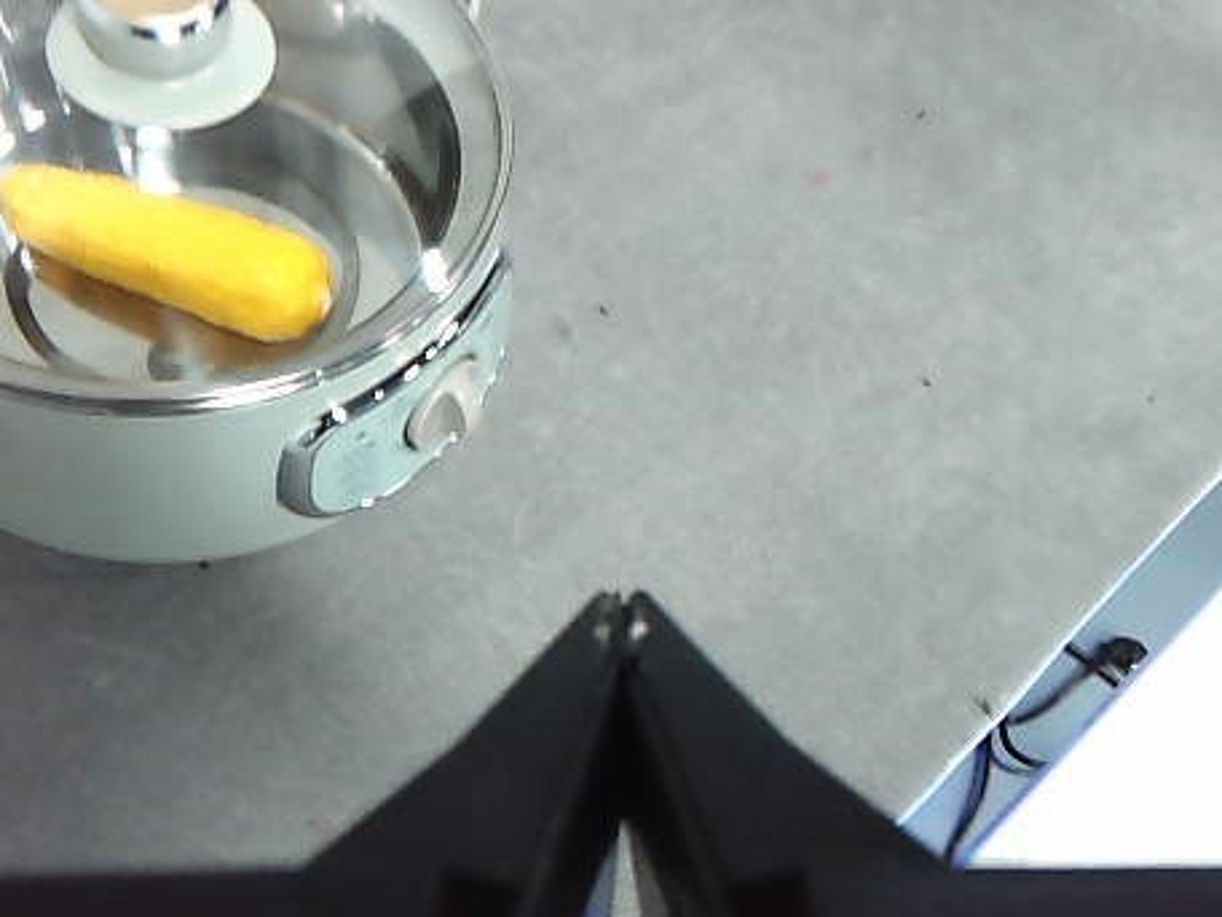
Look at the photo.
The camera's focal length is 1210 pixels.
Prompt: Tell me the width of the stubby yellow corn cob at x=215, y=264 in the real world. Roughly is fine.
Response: 4 centimeters, roughly.

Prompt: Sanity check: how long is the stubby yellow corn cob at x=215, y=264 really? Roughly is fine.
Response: Probably 13 centimeters.

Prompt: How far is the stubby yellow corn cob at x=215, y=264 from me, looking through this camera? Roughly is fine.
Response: About 46 centimeters from the camera.

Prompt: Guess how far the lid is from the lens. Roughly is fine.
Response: I'd estimate 38 centimeters.

